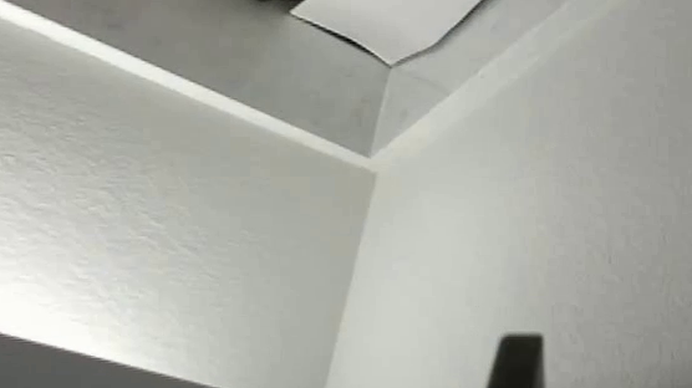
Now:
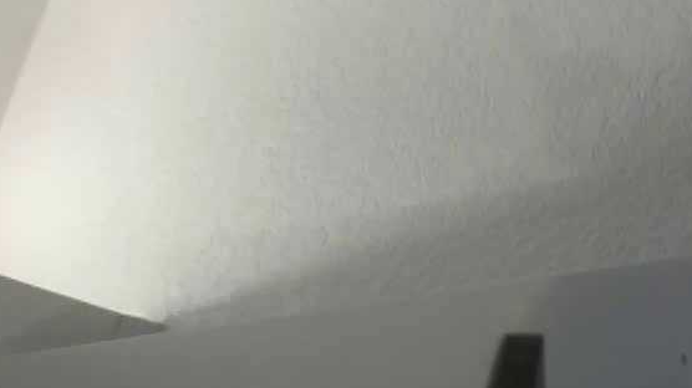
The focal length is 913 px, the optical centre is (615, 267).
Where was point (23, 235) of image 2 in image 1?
[377, 384]
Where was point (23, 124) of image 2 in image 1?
[366, 289]
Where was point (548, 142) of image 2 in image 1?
out of view
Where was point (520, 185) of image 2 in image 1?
out of view
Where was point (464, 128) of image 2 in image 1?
out of view
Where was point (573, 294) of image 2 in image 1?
out of view
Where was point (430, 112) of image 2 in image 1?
out of view
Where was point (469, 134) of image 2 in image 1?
out of view
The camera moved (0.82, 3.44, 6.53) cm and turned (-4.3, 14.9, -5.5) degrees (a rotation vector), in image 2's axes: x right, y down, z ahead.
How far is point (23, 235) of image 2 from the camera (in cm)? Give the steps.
Same point in image 1: (377, 384)
Lens distortion: small
Corrected for the turn = (377, 384) rotated by (4.3, -14.9, 5.5) degrees = (93, 286)
Disparity in x = 93 - 23 = 70 px
Pixels from centre = 93 - 615 = -522 px
Depth = (focal length · move right - pixels from centre · move ahead) / disparity = (913 · 0.82 - (-522) · 6.53) / 70 = (748.66 - (-3408.66)) / 70 = 4157.32 / 70 = 59.4 cm
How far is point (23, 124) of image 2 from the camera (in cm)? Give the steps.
Same point in image 1: (366, 289)
Lens distortion: small
Corrected for the turn = (366, 289) rotated by (4.3, -14.9, 5.5) degrees = (86, 180)
Disparity in x = 86 - 23 = 63 px
Pixels from centre = 86 - 615 = -529 px
Depth = (focal length · move right - pixels from centre · move ahead) / disparity = (913 · 0.82 - (-529) · 6.53) / 63 = (748.66 - (-3454.37)) / 63 = 4203.03 / 63 = 66.7 cm
